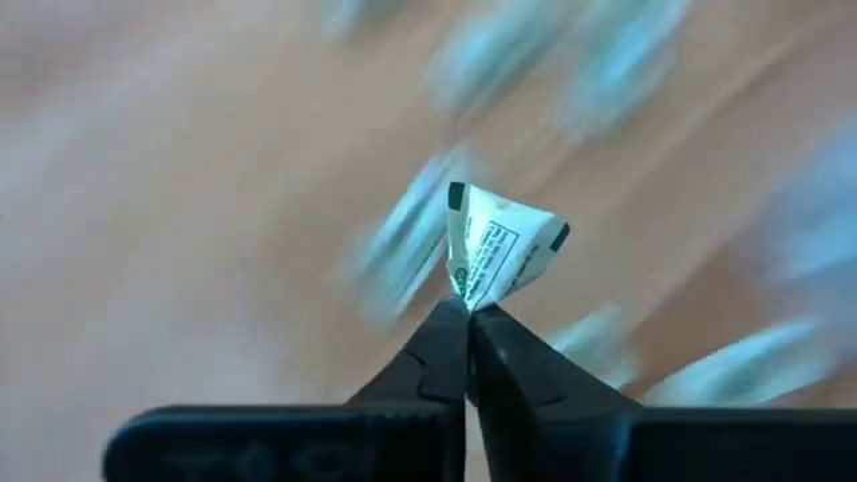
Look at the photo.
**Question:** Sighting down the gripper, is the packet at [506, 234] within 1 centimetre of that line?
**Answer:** Nope.

